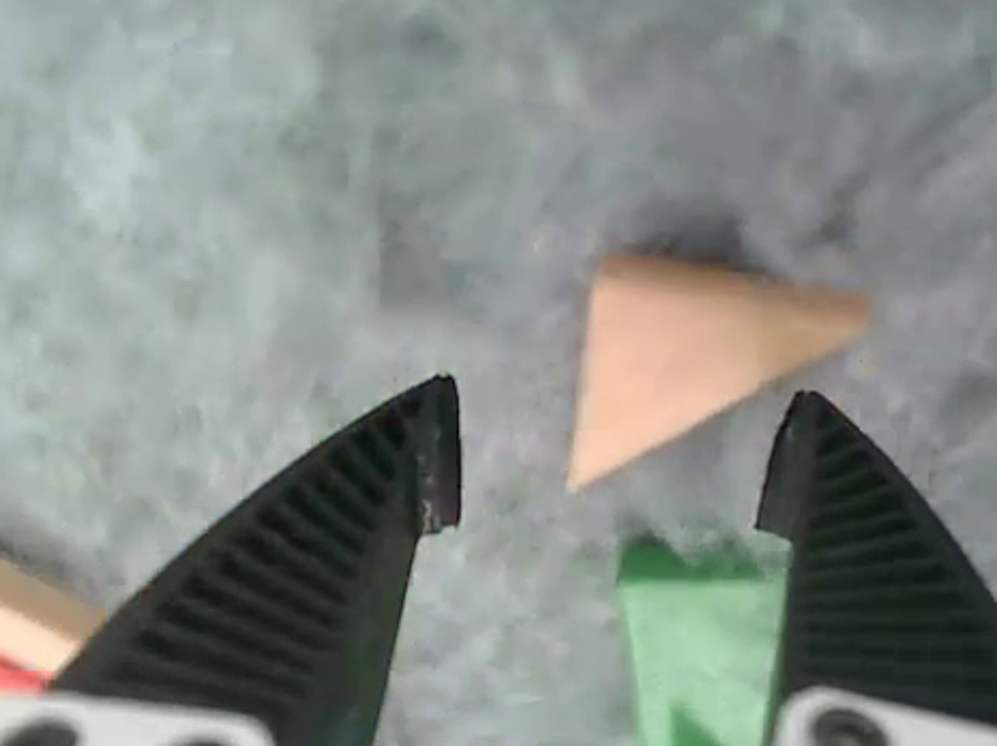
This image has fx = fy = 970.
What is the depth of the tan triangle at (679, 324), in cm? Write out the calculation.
Real size ≈ 2.2 cm
Edges: (643, 258), (724, 407)
Size in the image = √((724 - 643)² + (407 - 258)²) = 170 px
Depth = focal length · real size / size in the image = 970 · 2.2 / 170 = 12.6 cm
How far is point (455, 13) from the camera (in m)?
0.12
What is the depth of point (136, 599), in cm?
8.7
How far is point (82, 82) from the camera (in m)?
0.14
